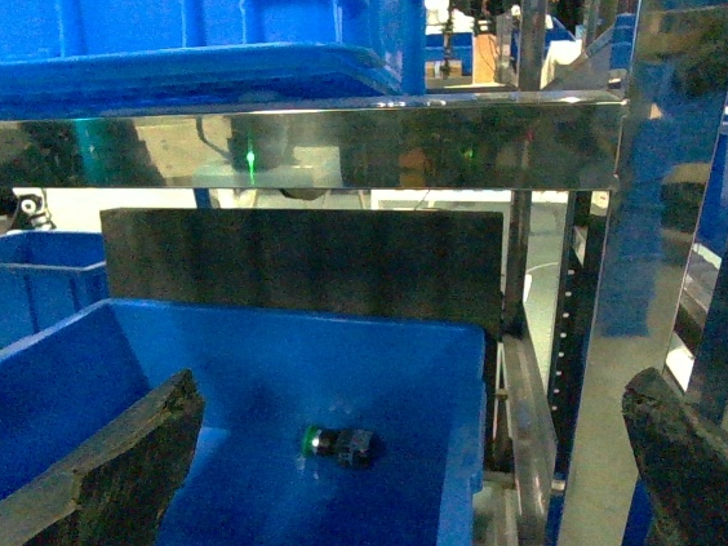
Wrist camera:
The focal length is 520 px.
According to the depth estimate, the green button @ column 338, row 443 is 57.9 cm from the camera.
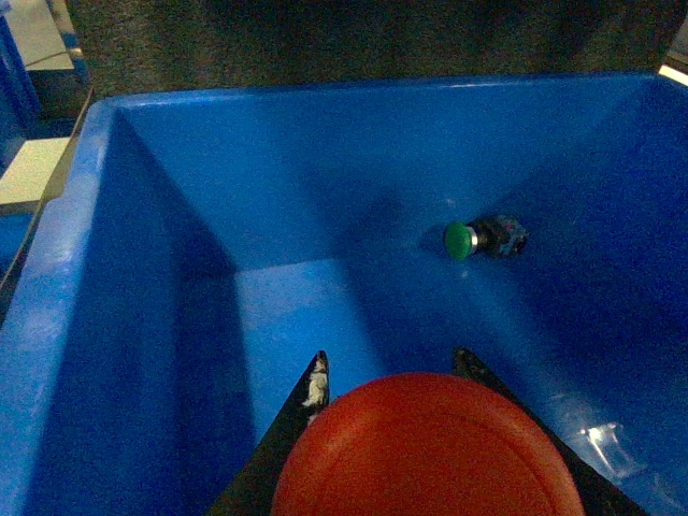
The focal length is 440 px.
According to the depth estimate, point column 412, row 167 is 37.4 cm from the camera.
